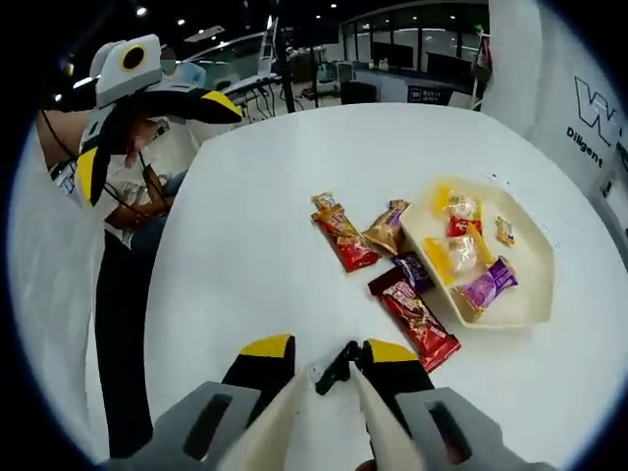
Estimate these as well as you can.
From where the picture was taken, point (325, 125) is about 44.0 centimetres away.
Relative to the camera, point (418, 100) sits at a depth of 162.0 centimetres.
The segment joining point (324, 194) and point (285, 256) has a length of 9.8 centimetres.
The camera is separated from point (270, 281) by 19.6 centimetres.
